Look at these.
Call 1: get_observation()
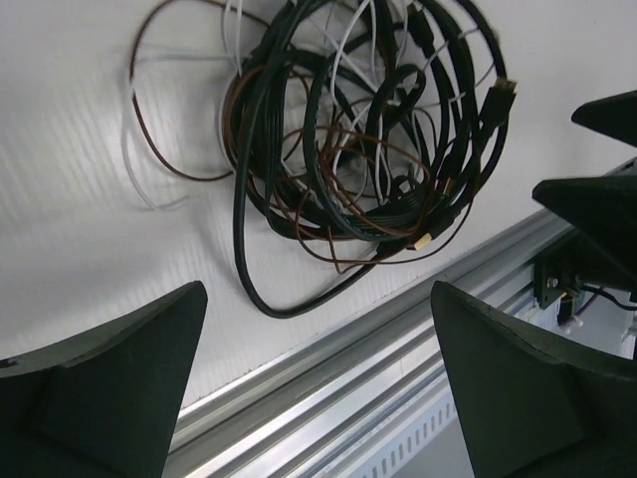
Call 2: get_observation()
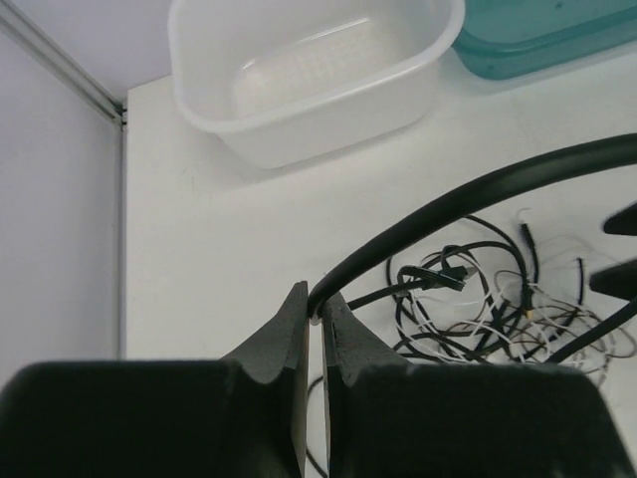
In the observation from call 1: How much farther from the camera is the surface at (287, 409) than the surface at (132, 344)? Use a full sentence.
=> The surface at (287, 409) is farther from the camera than the surface at (132, 344) by 16.5 centimeters.
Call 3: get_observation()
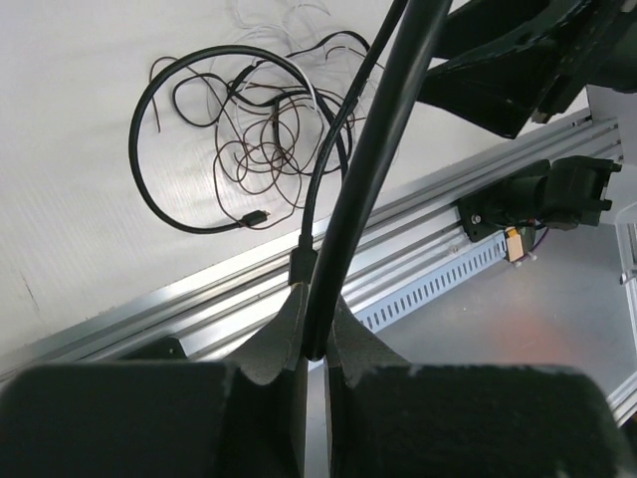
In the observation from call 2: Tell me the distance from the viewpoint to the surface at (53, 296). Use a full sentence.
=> Measured from the camera, the surface at (53, 296) is 51.3 centimeters away.
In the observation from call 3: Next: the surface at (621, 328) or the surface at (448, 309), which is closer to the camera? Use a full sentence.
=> Checking the surface at (621, 328) against the surface at (448, 309), the one with less depth is the surface at (448, 309).
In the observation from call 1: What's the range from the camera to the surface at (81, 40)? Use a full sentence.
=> The distance from the camera to the surface at (81, 40) is 15.7 centimeters.
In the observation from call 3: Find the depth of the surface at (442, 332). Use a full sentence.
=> The picture puts the surface at (442, 332) at a depth of 56.9 centimeters.
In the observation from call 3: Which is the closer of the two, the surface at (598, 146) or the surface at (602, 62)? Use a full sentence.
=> The nearer to the camera, of the surface at (598, 146) and the surface at (602, 62), is the surface at (602, 62).
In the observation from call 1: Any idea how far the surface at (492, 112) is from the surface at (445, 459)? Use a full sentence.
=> The surface at (492, 112) and the surface at (445, 459) sit about 35.7 centimeters from each other.
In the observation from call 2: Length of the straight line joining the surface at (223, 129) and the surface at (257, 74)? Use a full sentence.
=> The distance separating the surface at (223, 129) and the surface at (257, 74) is roughly 25.5 centimeters.
